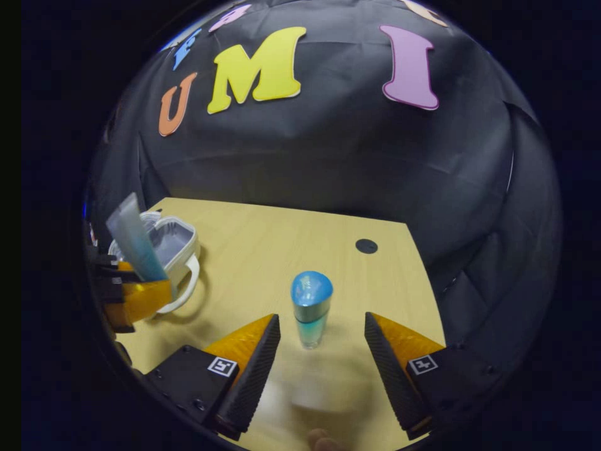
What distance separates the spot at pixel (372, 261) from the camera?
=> 44.1 centimetres
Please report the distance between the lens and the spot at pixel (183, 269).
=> 36.3 centimetres
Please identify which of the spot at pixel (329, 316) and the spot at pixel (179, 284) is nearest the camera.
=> the spot at pixel (329, 316)
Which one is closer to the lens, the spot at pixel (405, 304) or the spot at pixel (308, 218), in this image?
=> the spot at pixel (405, 304)
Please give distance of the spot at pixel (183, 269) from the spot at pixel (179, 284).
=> 5.0 centimetres
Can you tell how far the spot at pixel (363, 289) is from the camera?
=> 37.1 centimetres
